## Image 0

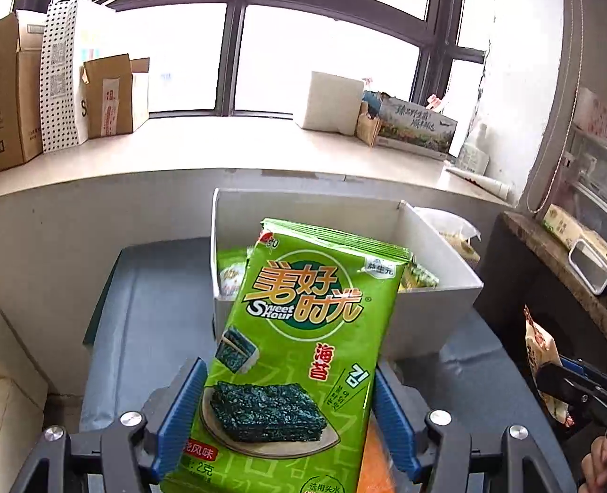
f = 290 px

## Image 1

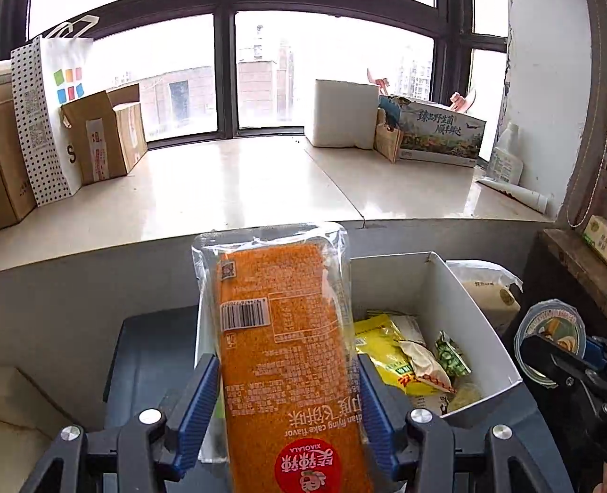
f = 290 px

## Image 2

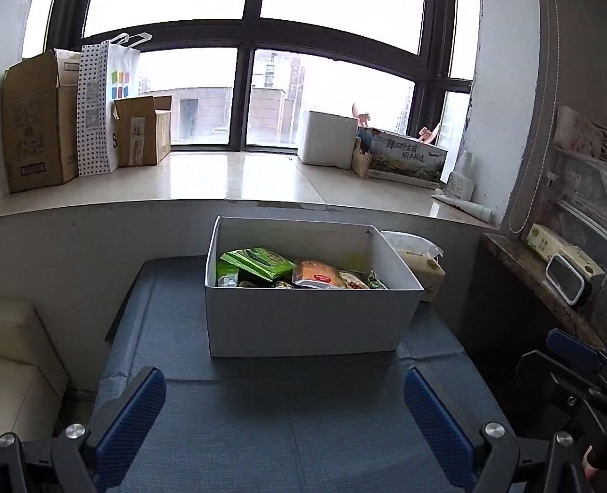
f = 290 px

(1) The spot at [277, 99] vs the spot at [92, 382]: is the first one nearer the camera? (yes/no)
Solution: no
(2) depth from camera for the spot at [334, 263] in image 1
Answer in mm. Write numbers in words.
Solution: one hundred thirty-nine millimetres
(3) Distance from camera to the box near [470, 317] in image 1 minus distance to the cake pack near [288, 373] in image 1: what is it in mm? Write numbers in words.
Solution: one hundred seventy-five millimetres
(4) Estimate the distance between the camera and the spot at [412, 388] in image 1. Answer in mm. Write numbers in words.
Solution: two hundred fifty-seven millimetres
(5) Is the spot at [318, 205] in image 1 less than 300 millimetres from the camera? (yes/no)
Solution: no
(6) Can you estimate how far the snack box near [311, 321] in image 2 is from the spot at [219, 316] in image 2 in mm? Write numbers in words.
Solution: one hundred fourteen millimetres
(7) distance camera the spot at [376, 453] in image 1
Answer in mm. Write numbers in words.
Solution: seventy-two millimetres
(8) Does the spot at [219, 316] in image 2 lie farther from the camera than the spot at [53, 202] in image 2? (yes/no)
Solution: no
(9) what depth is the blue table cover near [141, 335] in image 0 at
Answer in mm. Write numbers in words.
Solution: two hundred eighty-seven millimetres
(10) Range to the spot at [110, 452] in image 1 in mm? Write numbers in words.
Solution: fifty-two millimetres
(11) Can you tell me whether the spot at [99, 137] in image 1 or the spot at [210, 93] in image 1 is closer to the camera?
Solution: the spot at [99, 137] in image 1
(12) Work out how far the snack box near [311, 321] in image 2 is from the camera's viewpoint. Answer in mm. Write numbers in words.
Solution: three hundred fifty-seven millimetres
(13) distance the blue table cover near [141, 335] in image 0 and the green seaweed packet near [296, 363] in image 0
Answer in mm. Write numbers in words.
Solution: two hundred sixty-nine millimetres
